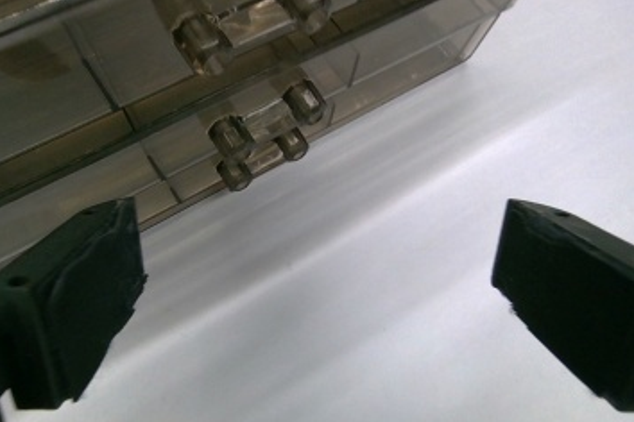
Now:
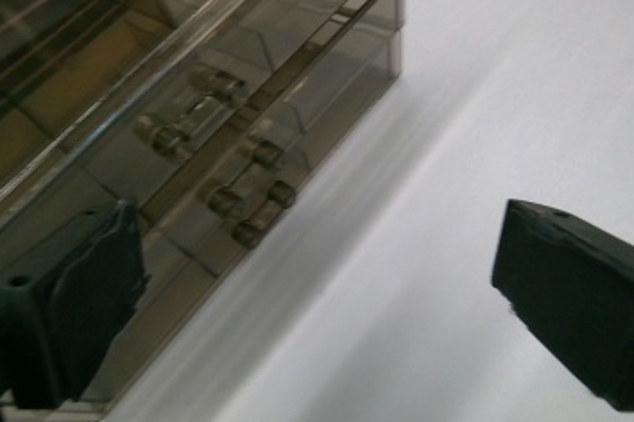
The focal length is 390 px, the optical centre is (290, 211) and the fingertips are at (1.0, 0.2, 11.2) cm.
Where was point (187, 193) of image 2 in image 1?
[192, 111]
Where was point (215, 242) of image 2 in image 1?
[196, 169]
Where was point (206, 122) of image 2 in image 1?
[260, 34]
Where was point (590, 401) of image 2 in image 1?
out of view
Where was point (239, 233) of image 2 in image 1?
[224, 166]
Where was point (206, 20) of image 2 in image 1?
out of view
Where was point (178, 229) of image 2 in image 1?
[162, 148]
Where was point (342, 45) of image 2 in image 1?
[438, 5]
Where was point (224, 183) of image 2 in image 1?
[239, 113]
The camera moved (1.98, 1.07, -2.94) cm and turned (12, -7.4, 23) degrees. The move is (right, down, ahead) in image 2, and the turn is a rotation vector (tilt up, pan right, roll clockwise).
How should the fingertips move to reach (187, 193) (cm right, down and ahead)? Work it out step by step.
In image 1: (192, 111)
Lens distortion: small
With the camera's turn undone = (192, 111) rotated by (-12, 7.4, -23) degrees = (231, 228)
Disparity in x = 231 − 187 = 44 px
Pixels from centre = 231 − 290 = -59 px
Depth = (focal length × move right − pixels from centre × move ahead) ÷ disparity = (390 × 1.98 − (-59) × (-2.94)) ÷ 44 = (772.2 − 173.46) ÷ 44 = 598.74 ÷ 44 = 13.6 cm
Right of the camera = (x − centre x) × depth ÷ focal length = (187 − 290) × 13.6 ÷ 390 = -3.6 cm
Down from the camera = (y − centre y) × depth ÷ focal length = (193 − 211) × 13.6 ÷ 390 = -0.6 cm
From the fingertips = (right, down, depth) − fingertips = (-3.6, -0.6, 13.6) − (1.0, 0.2, 11.2) = (-4.6, -0.8, 2.4) cm
Would the fingertips close on that exact spot? no
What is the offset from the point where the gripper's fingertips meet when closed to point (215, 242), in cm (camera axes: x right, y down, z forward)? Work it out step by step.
In image 1: (196, 169)
Lens distortion: small
With the camera's turn undone = (196, 169) rotated by (-12, 7.4, -23) degrees = (254, 279)
Disparity in x = 254 − 215 = 39 px
Pixels from centre = 254 − 290 = -36 px
Depth = (focal length × move right − pixels from centre × move ahead) ÷ disparity = (390 × 1.98 − (-36) × (-2.94)) ÷ 39 = (772.2 − 105.84) ÷ 39 = 666.36 ÷ 39 = 17.1 cm
Right of the camera = (x − centre x) × depth ÷ focal length = (215 − 290) × 17.1 ÷ 390 = -3.3 cm
Down from the camera = (y − centre y) × depth ÷ focal length = (242 − 211) × 17.1 ÷ 390 = 1.4 cm
From the fingertips = (right, down, depth) − fingertips = (-3.3, 1.4, 17.1) − (1.0, 0.2, 11.2) = (-4.3, 1.2, 5.9) cm
Would the fingertips close on that exact spot? no
